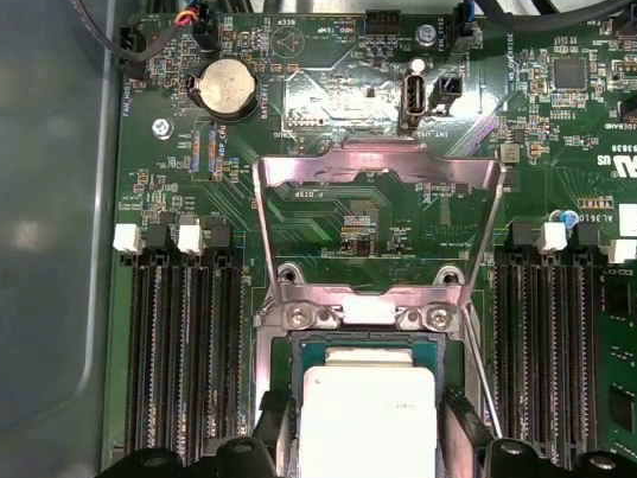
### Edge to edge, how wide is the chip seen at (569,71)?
roughly 1.2 cm

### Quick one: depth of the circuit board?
roughly 16.8 cm

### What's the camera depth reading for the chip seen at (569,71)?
roughly 16.8 cm

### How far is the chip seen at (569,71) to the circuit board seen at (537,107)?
roughly 1.8 cm

